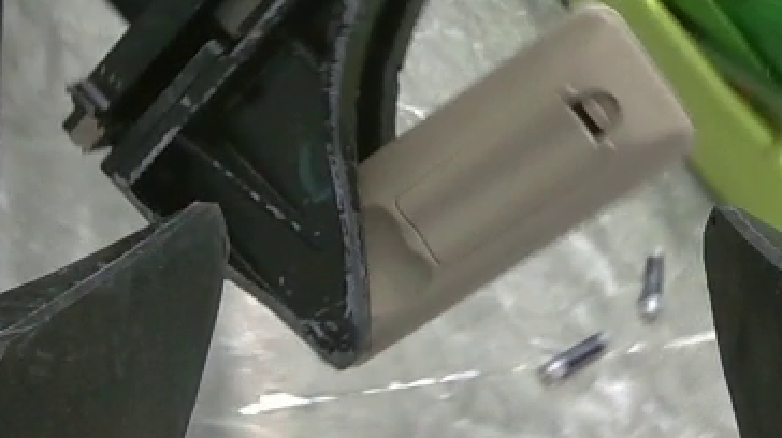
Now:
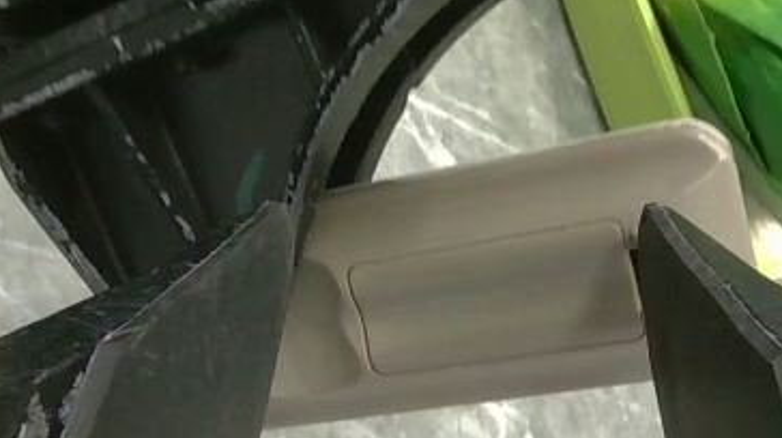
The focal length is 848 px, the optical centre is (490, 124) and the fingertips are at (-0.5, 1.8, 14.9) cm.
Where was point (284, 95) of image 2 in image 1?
[305, 95]
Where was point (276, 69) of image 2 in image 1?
[293, 80]
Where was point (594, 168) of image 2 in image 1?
[524, 68]
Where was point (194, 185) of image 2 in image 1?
[269, 181]
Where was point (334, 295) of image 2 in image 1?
[393, 223]
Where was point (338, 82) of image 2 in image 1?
[331, 69]
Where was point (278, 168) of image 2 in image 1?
[319, 147]
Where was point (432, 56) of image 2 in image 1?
[401, 38]
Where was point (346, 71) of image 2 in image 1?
[334, 60]
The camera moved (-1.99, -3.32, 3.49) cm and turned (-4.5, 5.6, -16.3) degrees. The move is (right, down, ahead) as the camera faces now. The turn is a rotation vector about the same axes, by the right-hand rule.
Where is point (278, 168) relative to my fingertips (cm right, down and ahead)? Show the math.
Match in image 1: (319, 147)
Lens distortion: small
Without the rotation = (319, 147) rotated by (4.5, -5.6, 16.3) degrees = (241, 19)
Shift in y = 19 - 168 = -149 px
Pixels from centre = 19 - 124 = -105 px
Depth = (focal length * move down - pixels from centre * move ahead) / shift = (848 * (-3.32) - (-105) * 3.49) / (-149) = (-2815.36 - (-366.45)) / (-149) = -2448.91 / (-149) = 16.4 cm
Right of the camera = (x - centre x) * depth / focal length = (278 - 490) * 16.4 / 848 = -4.1 cm
Down from the camera = (y - centre y) * depth / focal length = (168 - 124) * 16.4 / 848 = 0.9 cm
Offset = (right, down, depth) - fingertips = (-4.1, 0.9, 16.4) - (-0.5, 1.8, 14.9) = (-3.6, -0.9, 1.5) cm
Is that point where the fingertips would close? no
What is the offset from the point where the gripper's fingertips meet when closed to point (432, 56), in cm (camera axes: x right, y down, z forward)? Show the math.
Match in image 1: (401, 38)
Lens distortion: small
Without the rotation = (401, 38) rotated by (4.5, -5.6, 16.3) degrees = (354, -65)
Shift in y = -65 - 56 = -121 px
Pixels from centre = -65 - 124 = -189 px
Depth = (focal length * move down - pixels from centre * move ahead) / shift = (848 * (-3.32) - (-189) * 3.49) / (-121) = (-2815.36 - (-659.61)) / (-121) = -2155.75 / (-121) = 17.8 cm
Right of the camera = (x - centre x) * depth / focal length = (432 - 490) * 17.8 / 848 = -1.2 cm
Down from the camera = (y - centre y) * depth / focal length = (56 - 124) * 17.8 / 848 = -1.4 cm
Offset = (right, down, depth) - fingertips = (-1.2, -1.4, 17.8) - (-0.5, 1.8, 14.9) = (-0.7, -3.2, 2.9) cm
Is that point where the fingertips would close? no
